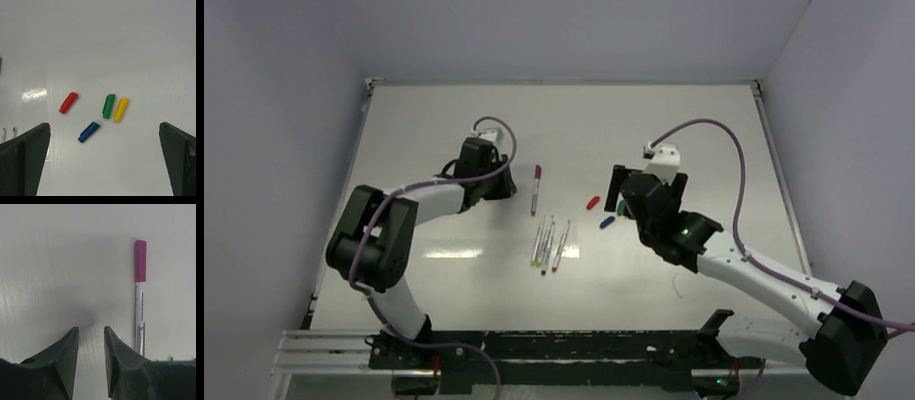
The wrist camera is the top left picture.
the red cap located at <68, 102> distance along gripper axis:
4.7 inches
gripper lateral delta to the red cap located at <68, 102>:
Left: 2.4 inches
